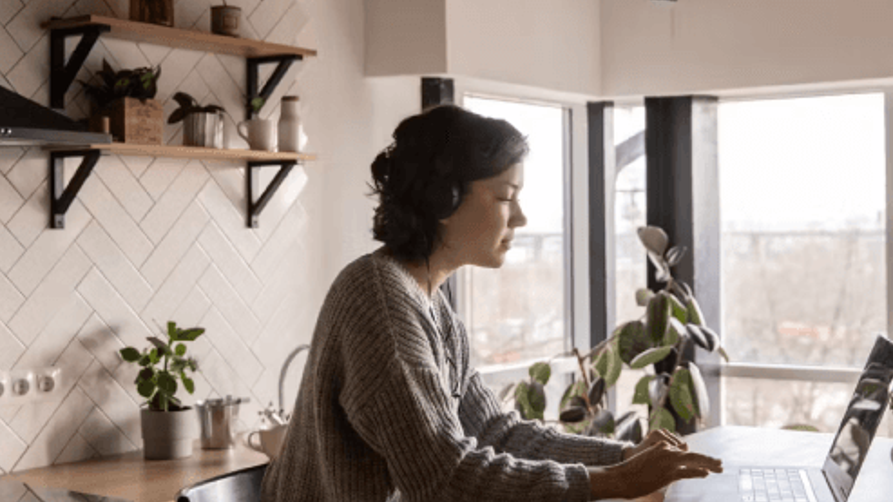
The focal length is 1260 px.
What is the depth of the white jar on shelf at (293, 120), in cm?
345.9
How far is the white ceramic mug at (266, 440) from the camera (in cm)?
315.4
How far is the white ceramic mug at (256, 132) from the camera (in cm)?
337.3
